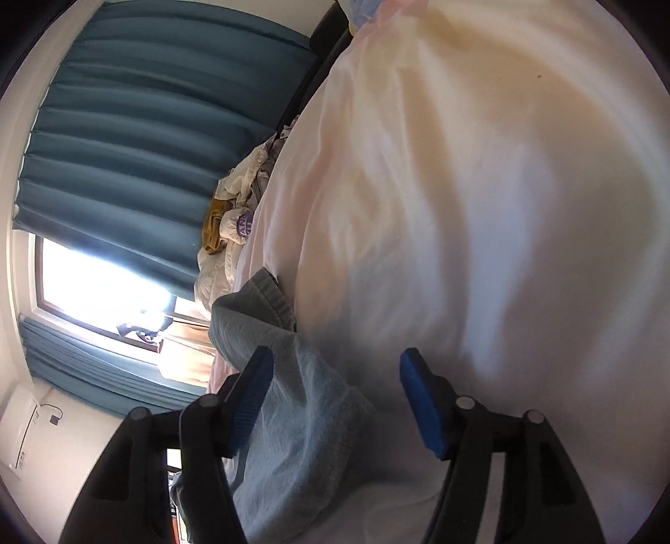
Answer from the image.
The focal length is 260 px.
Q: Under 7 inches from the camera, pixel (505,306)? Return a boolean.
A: true
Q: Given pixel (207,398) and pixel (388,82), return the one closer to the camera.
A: Should be pixel (207,398).
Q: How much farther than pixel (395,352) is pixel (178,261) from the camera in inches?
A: About 45.7 inches.
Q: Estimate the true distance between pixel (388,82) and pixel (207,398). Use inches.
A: approx 9.9 inches
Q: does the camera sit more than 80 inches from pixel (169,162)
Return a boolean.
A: false
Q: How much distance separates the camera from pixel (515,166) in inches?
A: I'd estimate 3.2 inches.
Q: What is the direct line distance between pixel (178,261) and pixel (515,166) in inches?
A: The distance is about 61.5 inches.
